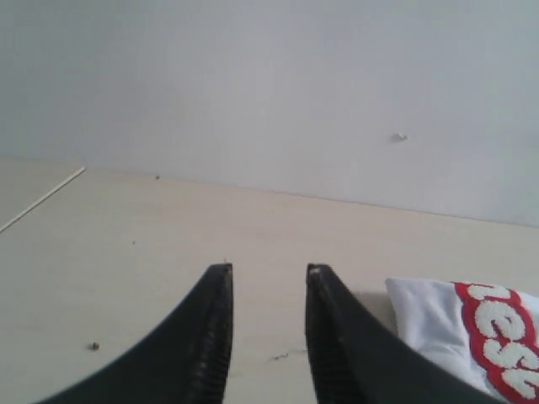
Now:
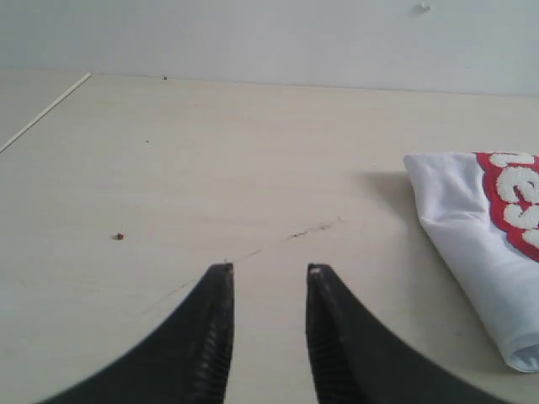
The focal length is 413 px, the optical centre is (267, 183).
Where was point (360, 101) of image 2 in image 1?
[343, 214]
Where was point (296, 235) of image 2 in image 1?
[276, 358]
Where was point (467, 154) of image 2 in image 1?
[446, 283]
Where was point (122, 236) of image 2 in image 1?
[98, 346]
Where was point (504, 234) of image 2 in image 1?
[485, 372]
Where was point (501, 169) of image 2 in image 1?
[479, 302]
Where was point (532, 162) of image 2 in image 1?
[508, 296]
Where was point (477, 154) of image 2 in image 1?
[455, 284]
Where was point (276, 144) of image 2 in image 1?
[261, 253]
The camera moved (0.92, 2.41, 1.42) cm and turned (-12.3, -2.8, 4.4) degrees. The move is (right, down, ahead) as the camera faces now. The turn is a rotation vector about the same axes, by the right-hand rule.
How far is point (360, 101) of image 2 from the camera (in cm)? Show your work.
Same point in image 1: (343, 214)
Lens distortion: small
Without the rotation = (343, 214) rotated by (12.3, 2.8, -4.4) degrees = (364, 118)
Shift in y = 118 - 101 = 17 px
Pixels from centre = 118 - 183 = -65 px
Depth = (focal length · move down - pixels from centre · move ahead) / shift = (413 · 2.41 - (-65) · 1.42) / 17 = (995.33 - (-92.3)) / 17 = 1087.63 / 17 = 64.0 cm
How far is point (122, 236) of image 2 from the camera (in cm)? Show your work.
Same point in image 1: (98, 346)
Lens distortion: small
Without the rotation = (98, 346) rotated by (12.3, 2.8, -4.4) degrees = (139, 259)
Shift in y = 259 - 236 = 23 px
Pixels from centre = 259 - 183 = 76 px
Depth = (focal length · move down - pixels from centre · move ahead) / shift = (413 · 2.41 - 76 · 1.42) / 23 = (995.33 - 107.92) / 23 = 887.41 / 23 = 38.6 cm
